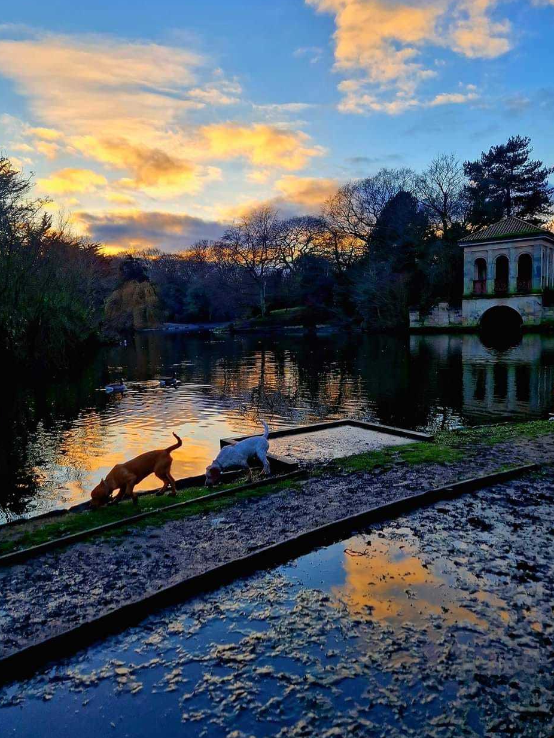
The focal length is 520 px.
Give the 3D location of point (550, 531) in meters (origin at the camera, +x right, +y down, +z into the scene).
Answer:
(3.39, 2.02, 6.43)

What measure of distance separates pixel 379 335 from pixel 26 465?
48.1 m

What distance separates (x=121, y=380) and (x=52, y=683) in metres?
26.5

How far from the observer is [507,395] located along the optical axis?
20.5 m

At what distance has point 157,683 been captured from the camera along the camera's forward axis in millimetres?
4035

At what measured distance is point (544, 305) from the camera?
52.1 meters

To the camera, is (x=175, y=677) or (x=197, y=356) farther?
(x=197, y=356)

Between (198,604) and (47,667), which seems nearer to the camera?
(47,667)

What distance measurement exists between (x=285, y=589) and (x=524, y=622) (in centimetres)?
224

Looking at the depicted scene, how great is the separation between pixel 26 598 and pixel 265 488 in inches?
162

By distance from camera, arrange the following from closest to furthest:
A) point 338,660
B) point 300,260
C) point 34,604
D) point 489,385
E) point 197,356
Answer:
point 338,660 → point 34,604 → point 489,385 → point 197,356 → point 300,260

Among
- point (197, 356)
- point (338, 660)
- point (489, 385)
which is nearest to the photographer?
point (338, 660)

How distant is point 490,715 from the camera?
11.5 feet

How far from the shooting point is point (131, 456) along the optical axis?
1342 cm

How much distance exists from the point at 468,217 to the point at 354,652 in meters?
68.5

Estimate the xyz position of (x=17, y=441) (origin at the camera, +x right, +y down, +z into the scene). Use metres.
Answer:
(-7.65, 2.13, 15.34)

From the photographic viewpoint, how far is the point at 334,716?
3.59 m

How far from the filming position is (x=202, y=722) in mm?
3616

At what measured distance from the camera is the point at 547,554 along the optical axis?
19.0 ft

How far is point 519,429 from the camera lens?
13.1 meters

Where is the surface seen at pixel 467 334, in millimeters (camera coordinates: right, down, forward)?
(20297, -3711, 55560)

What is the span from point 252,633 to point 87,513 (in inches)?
163

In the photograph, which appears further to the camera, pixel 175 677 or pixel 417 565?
pixel 417 565
